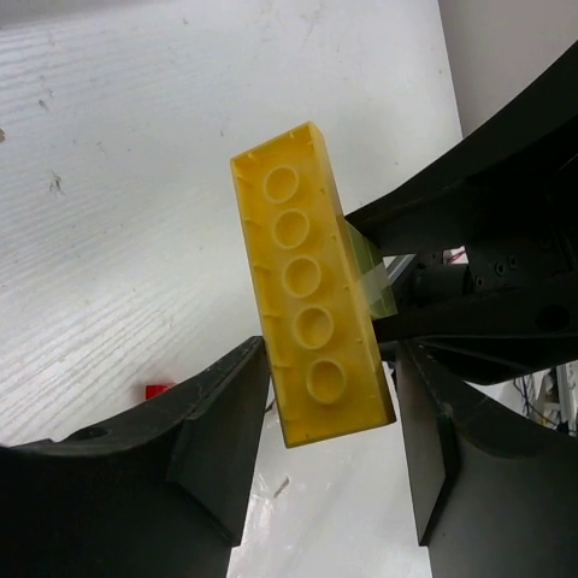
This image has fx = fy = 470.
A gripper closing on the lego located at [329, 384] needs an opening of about 3.2 cm.
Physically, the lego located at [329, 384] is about 9.5 cm in length.
